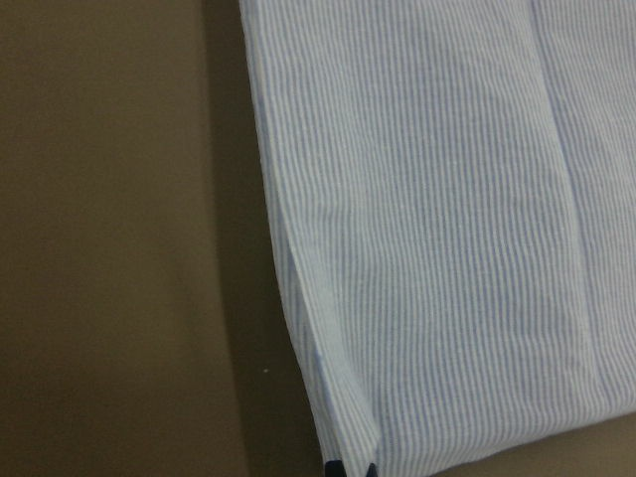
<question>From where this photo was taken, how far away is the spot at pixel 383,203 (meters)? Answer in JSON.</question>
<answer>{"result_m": 0.172}</answer>
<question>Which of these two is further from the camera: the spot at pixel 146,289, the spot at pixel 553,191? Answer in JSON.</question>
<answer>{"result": "spot at pixel 553,191"}</answer>
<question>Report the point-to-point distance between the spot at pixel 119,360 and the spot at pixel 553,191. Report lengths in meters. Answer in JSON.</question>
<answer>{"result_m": 0.171}</answer>
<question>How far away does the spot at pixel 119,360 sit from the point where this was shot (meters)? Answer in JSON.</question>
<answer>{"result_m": 0.145}</answer>
